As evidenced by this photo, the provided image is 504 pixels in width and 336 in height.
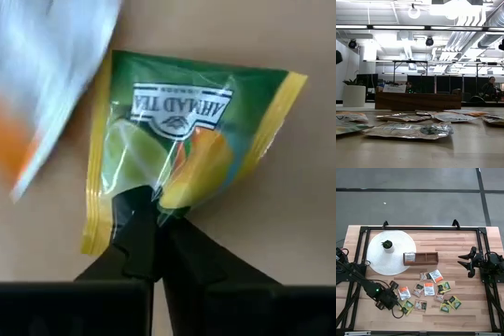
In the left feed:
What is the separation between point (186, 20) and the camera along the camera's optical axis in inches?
3.53

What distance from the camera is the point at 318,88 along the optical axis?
0.09 metres

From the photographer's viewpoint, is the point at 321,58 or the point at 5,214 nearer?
the point at 321,58

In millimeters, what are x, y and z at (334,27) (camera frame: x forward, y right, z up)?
(87, 45, 38)

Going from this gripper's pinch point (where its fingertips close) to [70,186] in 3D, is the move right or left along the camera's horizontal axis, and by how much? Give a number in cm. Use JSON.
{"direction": "left", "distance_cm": 3.3}

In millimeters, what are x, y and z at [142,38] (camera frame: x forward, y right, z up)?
(92, -8, 39)

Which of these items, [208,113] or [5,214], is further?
[5,214]

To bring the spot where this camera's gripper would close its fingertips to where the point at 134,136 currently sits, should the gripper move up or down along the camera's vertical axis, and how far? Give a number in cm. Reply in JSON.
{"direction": "up", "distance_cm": 3.0}

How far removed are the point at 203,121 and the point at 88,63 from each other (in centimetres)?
4.0

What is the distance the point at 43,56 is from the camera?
94 mm

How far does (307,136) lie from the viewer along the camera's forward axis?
0.308 ft

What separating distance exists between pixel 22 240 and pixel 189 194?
70mm

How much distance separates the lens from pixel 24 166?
0.10 meters

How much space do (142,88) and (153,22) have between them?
0.02 meters

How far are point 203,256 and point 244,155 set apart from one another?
0.04 m

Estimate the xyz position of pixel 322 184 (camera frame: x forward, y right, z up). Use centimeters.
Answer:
(9.7, 4.6, -0.5)

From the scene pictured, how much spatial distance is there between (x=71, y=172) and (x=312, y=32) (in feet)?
0.28

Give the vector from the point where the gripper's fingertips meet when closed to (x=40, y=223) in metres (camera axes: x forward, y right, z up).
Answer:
(0.000, -0.046, -0.001)

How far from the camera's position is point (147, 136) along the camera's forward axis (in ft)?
0.31

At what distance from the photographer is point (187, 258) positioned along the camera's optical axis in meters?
0.07

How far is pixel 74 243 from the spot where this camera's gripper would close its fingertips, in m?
0.03

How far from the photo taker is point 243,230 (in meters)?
0.10

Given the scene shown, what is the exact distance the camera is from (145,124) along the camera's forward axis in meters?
0.09

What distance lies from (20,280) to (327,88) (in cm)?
12.9
